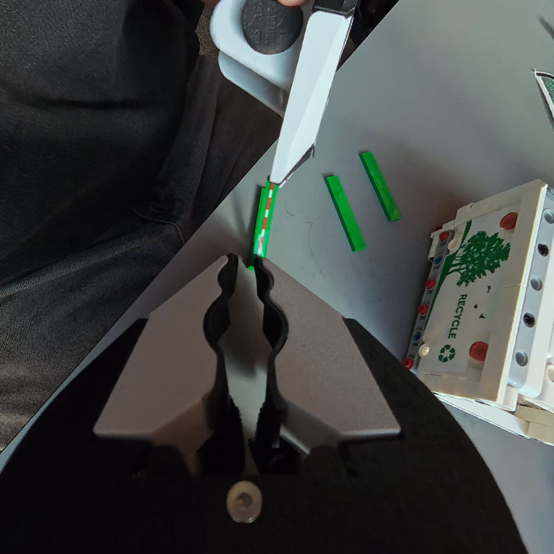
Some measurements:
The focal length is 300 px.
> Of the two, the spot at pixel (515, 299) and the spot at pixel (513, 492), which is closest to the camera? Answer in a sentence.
The spot at pixel (515, 299) is nearer the lens.
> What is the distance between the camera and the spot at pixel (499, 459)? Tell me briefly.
Roughly 17.6 cm from the viewpoint.
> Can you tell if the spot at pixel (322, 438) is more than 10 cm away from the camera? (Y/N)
N
